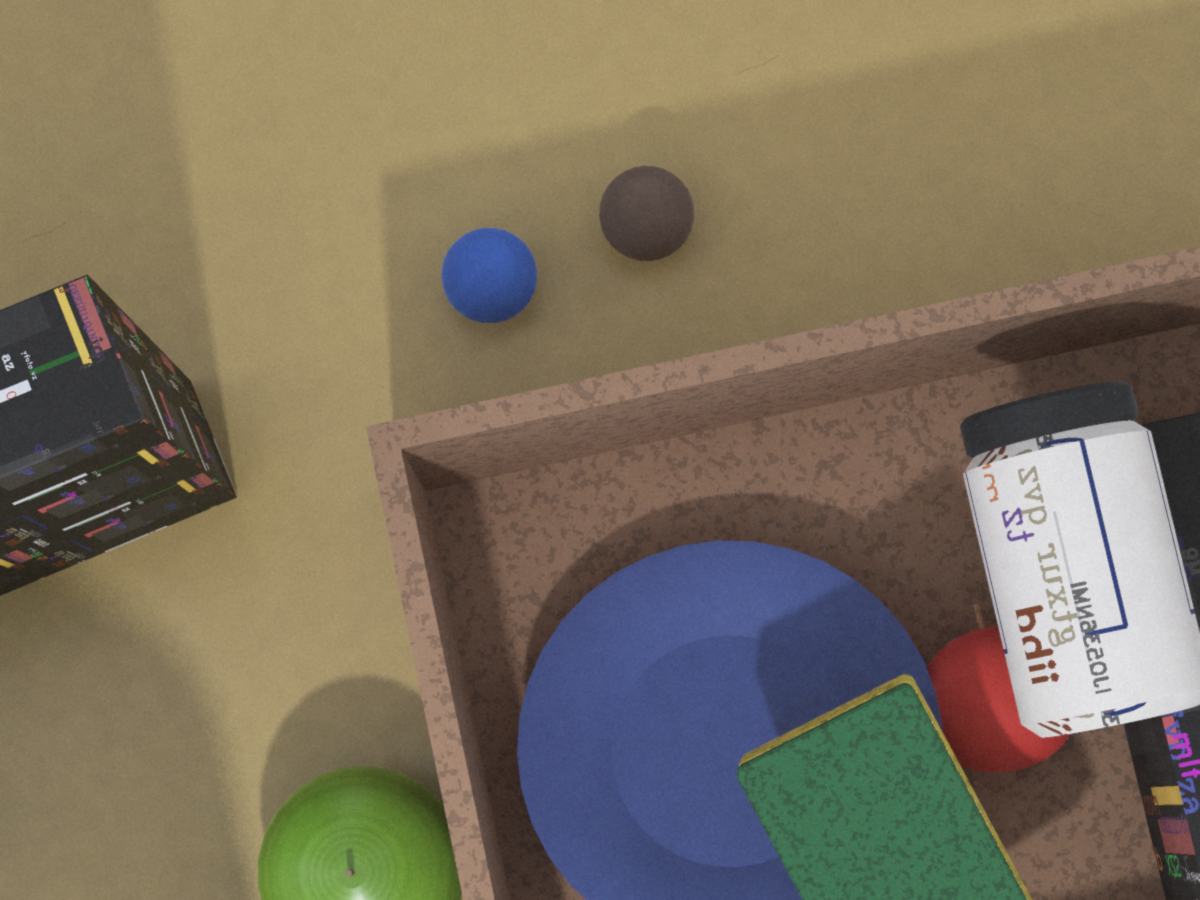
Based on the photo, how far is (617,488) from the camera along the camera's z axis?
0.990 meters

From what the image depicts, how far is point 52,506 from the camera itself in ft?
2.840

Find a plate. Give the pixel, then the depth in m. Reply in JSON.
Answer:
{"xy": [688, 711], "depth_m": 0.948}

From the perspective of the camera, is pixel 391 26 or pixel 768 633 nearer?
pixel 768 633

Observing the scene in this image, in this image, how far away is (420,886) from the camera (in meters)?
0.902

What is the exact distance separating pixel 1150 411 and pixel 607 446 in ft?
0.751

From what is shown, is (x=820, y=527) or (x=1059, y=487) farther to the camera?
(x=820, y=527)

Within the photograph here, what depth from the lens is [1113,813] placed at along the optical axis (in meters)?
0.969

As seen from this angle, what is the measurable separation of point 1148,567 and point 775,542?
0.597ft

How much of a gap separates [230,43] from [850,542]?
13.45 inches

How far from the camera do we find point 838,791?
2.862 ft

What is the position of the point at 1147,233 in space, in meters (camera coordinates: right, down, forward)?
(0.233, -0.092, 1.009)

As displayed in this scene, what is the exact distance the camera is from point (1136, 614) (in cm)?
84.9

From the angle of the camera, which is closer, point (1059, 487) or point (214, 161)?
point (1059, 487)

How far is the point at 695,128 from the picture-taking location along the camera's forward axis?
40.03 inches

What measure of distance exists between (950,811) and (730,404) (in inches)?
7.23

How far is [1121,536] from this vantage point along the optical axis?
85.2cm

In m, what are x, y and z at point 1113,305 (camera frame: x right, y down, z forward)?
(0.196, -0.055, 0.906)
